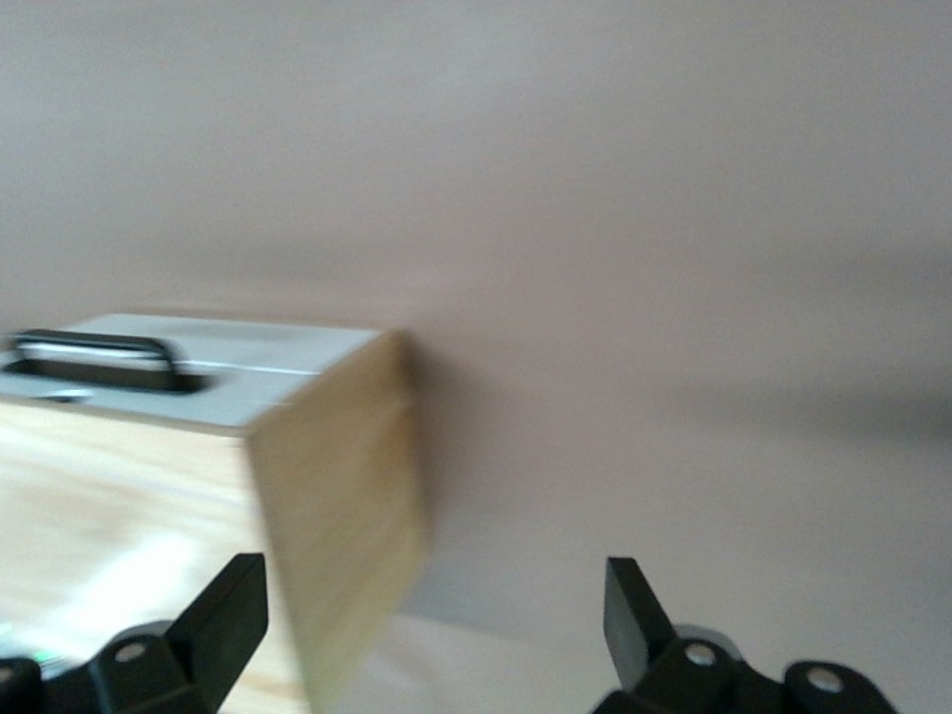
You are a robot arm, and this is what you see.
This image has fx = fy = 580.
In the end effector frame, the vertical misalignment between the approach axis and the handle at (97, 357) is 0.031 metres up.
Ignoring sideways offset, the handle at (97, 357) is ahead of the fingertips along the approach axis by 0.264 metres.
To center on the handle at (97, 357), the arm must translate left.
